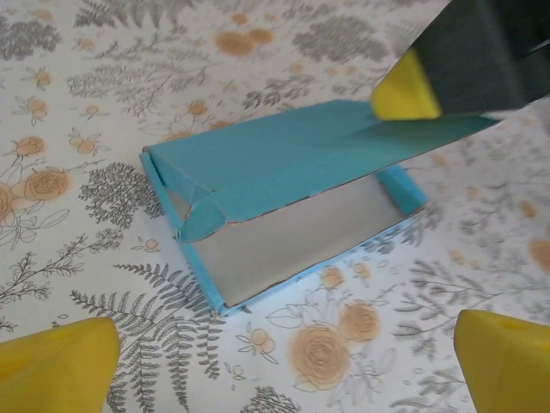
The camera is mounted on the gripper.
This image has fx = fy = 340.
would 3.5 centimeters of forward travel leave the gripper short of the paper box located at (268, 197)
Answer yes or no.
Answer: yes
